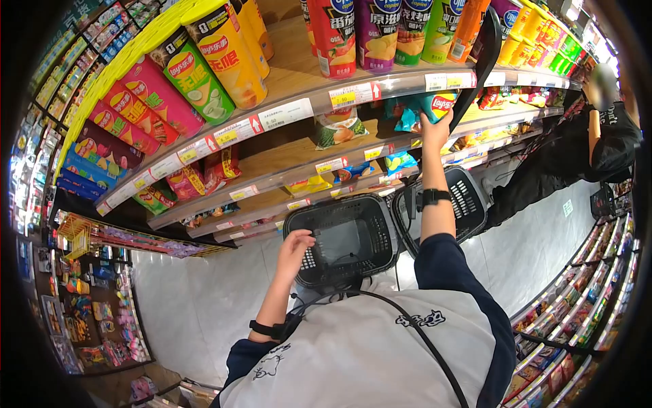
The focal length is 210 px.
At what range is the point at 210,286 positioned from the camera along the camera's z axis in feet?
4.50

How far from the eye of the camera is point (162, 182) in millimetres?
540

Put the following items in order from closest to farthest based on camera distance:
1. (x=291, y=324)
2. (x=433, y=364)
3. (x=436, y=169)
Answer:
(x=433, y=364) < (x=291, y=324) < (x=436, y=169)

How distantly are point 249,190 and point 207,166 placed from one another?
0.490 ft

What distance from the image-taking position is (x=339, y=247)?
1.30 metres

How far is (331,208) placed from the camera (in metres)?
1.09

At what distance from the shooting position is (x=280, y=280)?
1.226 ft

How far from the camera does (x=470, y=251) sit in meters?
1.21

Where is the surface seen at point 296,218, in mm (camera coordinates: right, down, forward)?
(-163, 123, 1053)

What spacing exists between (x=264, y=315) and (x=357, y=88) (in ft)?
1.51

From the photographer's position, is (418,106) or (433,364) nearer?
(433,364)

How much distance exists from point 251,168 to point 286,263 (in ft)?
1.12

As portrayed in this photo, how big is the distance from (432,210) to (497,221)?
38.91 inches

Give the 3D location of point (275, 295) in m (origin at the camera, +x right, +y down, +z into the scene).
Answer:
(-0.104, 0.196, 0.361)

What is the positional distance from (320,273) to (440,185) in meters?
0.97

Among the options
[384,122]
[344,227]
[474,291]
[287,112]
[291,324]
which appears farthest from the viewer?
[344,227]

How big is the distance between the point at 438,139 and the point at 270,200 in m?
0.67

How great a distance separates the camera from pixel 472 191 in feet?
3.18

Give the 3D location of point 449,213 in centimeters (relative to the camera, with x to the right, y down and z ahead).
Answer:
(23.7, 3.8, 36.3)

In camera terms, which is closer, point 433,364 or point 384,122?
point 433,364

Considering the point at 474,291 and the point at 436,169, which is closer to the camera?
the point at 474,291

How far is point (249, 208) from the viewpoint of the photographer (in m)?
0.86

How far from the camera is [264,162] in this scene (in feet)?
1.97
